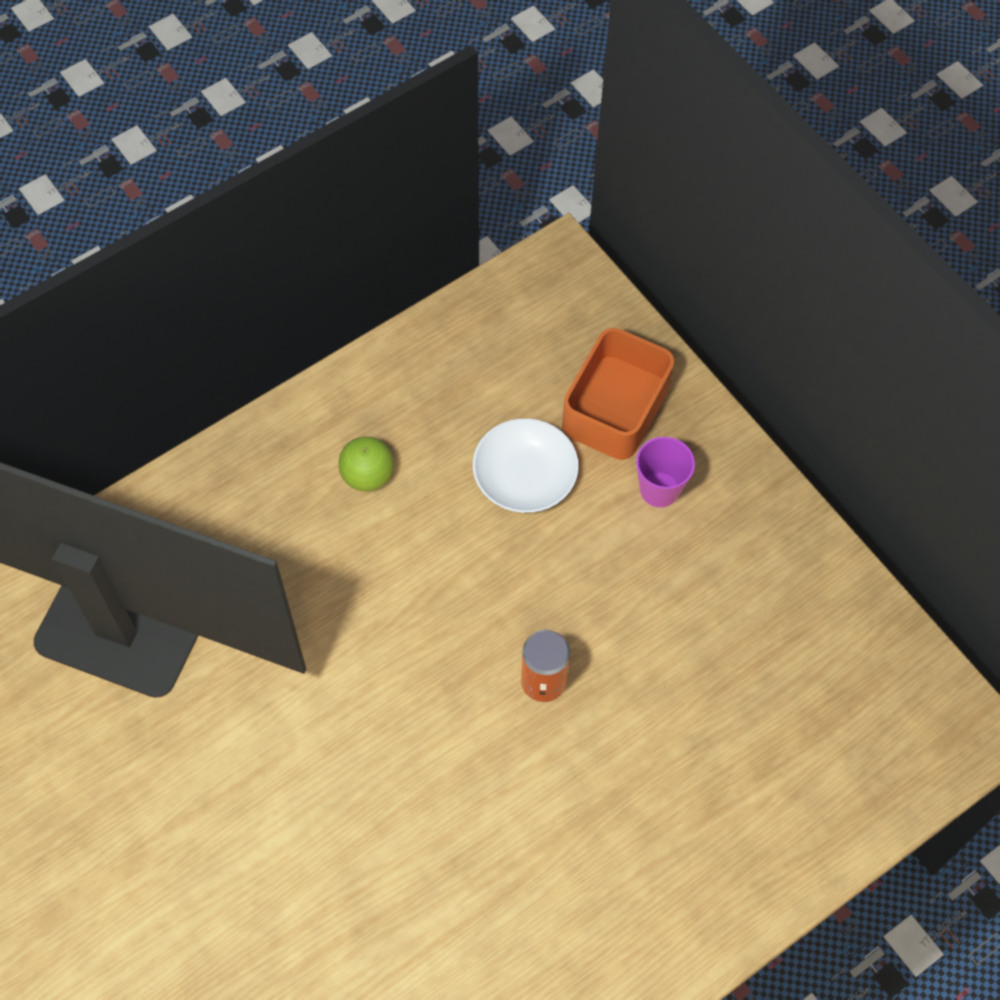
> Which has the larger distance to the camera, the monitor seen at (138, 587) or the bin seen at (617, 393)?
bin
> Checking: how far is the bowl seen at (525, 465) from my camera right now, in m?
2.55
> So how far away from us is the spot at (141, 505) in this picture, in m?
2.51
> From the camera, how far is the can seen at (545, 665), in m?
2.28
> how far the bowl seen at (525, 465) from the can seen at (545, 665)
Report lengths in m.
0.39
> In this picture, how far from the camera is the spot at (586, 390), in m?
2.60
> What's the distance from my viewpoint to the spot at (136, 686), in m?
2.38
